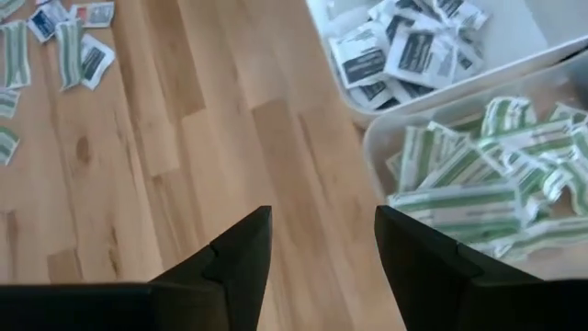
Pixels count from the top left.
- left or right: which way should the green-and-white strip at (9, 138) move to be centred horizontally in the shot?
= right
- To be placed on the green-and-white strip, does the green-striped packet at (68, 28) have to go down or up in the frame?
= down
- where is the green-and-white strip at (9, 138) relative to the white bin at (536, 28) in camera left/right, up/down, forward/back terms? In meters, please.
= left: 0.546; down: 0.086; forward: 0.094
- Determine whether the green-striped packet must be displaced right or left in the image frame to align with the gripper.
= right
